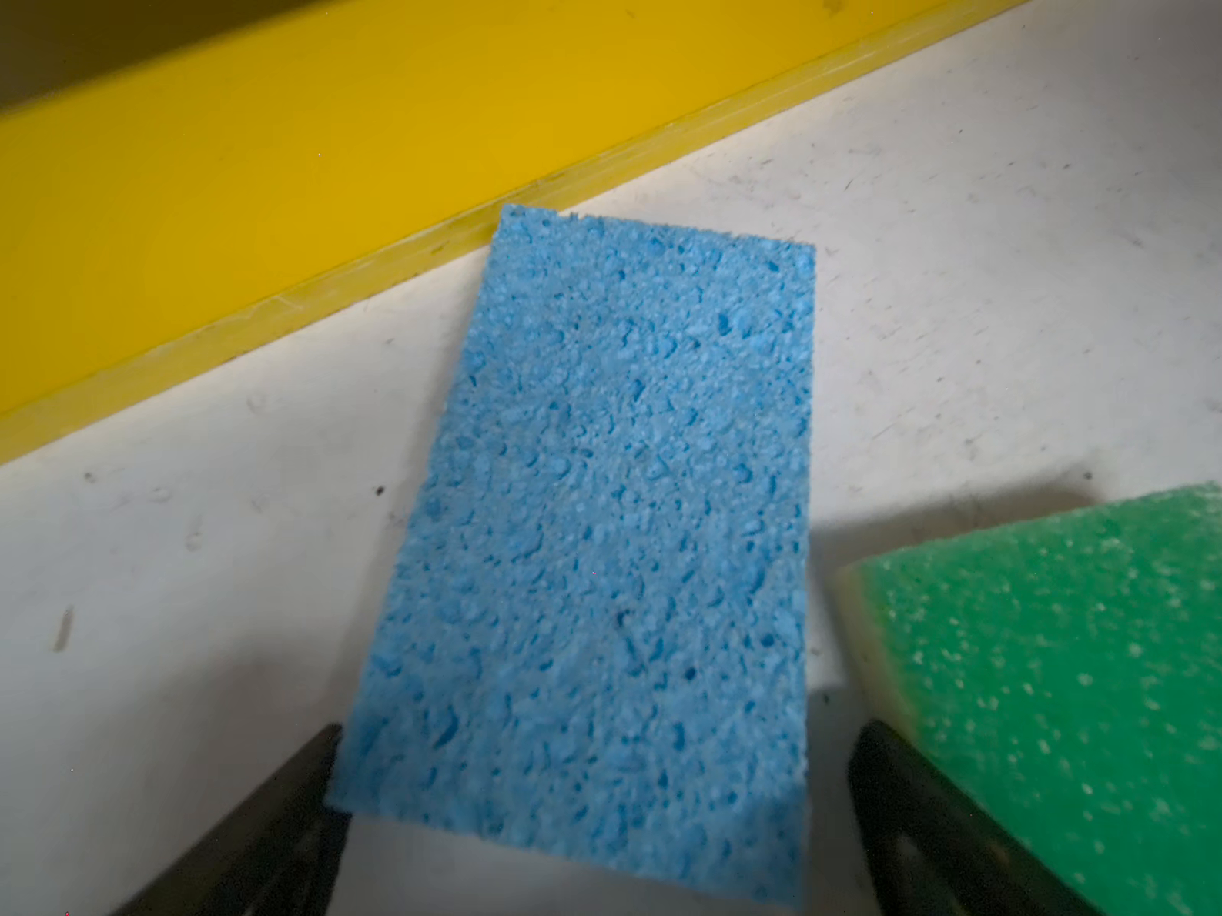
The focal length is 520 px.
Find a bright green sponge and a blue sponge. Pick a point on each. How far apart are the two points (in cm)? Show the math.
Bright green sponge: pixel (1082, 652), depth ~ 8.5 cm
Blue sponge: pixel (584, 700), depth ~ 8.8 cm
Offset across the image ~ 8.2 cm
Depth offset = 8.8 - 8.5 = 0.3 cm
Distance = sqrt(offset across the image**2 + depth offset**2) = sqrt(8.2**2 + 0.3**2) = 8.2 cm
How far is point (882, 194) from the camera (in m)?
0.14
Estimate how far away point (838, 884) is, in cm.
9.3
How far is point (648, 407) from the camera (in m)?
0.11
